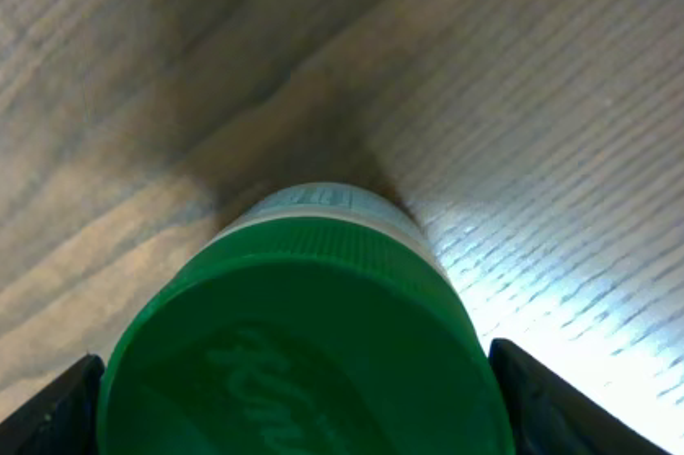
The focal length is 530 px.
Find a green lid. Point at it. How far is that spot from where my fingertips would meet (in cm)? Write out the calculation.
Where the fingertips would meet: at (284, 399), depth ~ 9.5 cm
Green lid: at (299, 387), depth ~ 7.5 cm
Forward = object depth - fingertip depth = 7.5 - 9.5 = -2.0 cm
Right of the fingertips ~ 0.2 cm
Down from the fingertips ~ -0.9 cm
Total distance = sqrt(forward**2 + right**2 + down**2) = sqrt((-2.0)**2 + 0.2**2 + (-0.9)**2) = 2.2 cm
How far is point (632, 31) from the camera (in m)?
0.139
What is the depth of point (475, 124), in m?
0.150
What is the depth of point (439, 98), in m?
0.151
